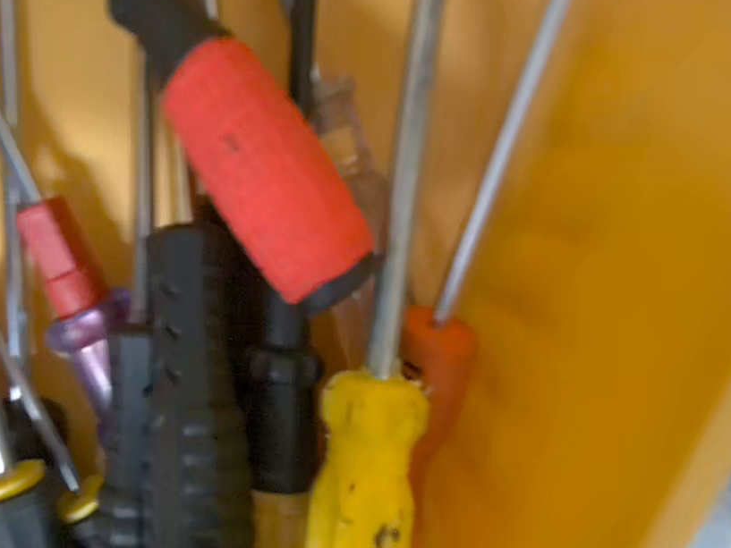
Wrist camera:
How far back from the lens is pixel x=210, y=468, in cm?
9.3 cm
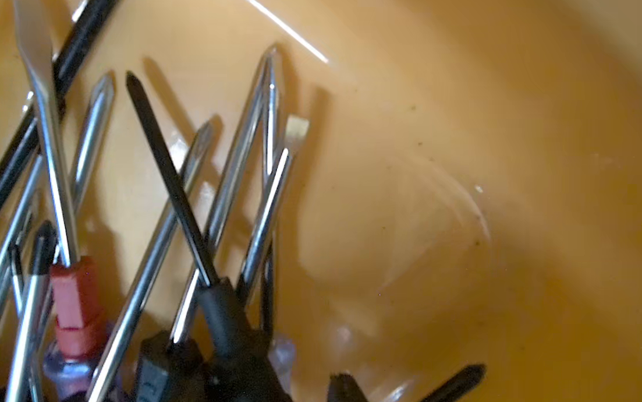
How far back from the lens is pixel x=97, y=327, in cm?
10.8 cm
